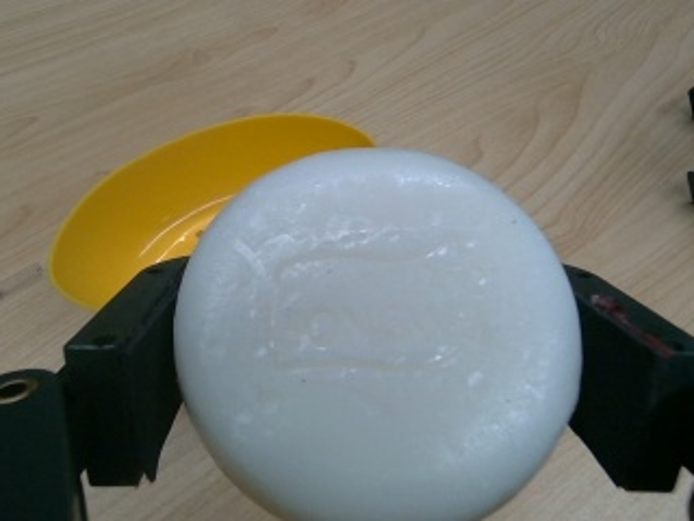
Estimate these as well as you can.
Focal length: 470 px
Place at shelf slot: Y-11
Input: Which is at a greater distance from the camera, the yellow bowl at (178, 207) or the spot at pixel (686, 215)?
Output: the spot at pixel (686, 215)
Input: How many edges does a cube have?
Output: A cube has twelve edges.
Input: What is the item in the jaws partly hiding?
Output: It is partly hiding the yellow bowl on the table behind it.
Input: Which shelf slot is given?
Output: Y-11
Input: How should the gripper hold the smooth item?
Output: Firmly and evenly, from both sides.
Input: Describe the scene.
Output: A dark gripper holds a smooth, round white object close to the camera. Behind it, a yellow bowl rests on a light wood-grain surface. Small parts of something black show at the right edge.
